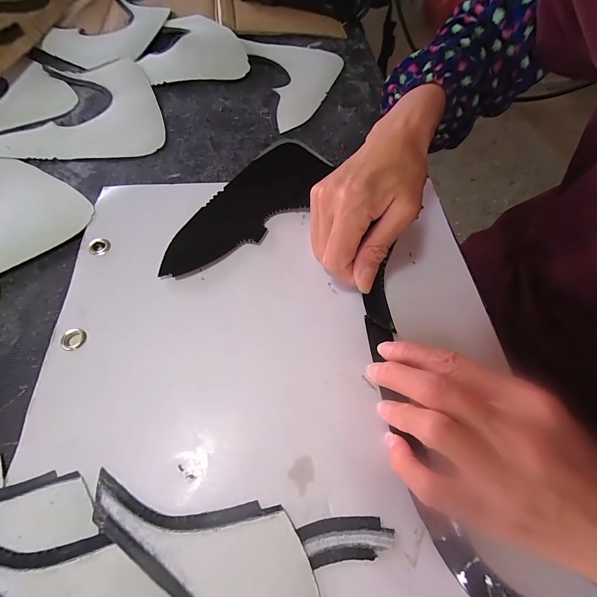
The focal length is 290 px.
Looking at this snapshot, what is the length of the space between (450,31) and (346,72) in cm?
16.3

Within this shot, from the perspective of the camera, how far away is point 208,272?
0.232 metres

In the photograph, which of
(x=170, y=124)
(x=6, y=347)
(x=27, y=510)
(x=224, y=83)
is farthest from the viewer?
(x=224, y=83)

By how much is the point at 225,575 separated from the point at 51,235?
270mm

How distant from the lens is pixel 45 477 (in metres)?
0.164

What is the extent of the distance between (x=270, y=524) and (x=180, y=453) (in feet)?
0.210

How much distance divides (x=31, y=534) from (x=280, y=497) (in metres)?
0.127

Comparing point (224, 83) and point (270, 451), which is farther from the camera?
point (224, 83)

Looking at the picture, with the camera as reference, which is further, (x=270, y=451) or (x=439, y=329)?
(x=439, y=329)

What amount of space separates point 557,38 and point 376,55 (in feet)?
1.580

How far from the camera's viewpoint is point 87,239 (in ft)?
0.793

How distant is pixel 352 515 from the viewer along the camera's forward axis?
0.159 metres

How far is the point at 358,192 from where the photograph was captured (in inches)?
7.18

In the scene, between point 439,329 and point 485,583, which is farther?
point 439,329

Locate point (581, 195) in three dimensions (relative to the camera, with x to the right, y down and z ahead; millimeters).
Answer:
(243, -88, 251)

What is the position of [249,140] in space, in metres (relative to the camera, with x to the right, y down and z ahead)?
(-0.052, -0.168, 0.313)

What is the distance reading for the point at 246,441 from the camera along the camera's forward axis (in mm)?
177

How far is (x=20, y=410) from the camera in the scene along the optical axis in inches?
7.24

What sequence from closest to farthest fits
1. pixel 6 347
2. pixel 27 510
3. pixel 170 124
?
pixel 27 510 < pixel 6 347 < pixel 170 124

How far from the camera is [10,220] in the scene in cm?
24.7

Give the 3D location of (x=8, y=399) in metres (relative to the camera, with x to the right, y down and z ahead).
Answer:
(-0.186, 0.064, 0.187)

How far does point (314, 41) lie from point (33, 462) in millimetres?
566

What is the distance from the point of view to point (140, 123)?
318 mm
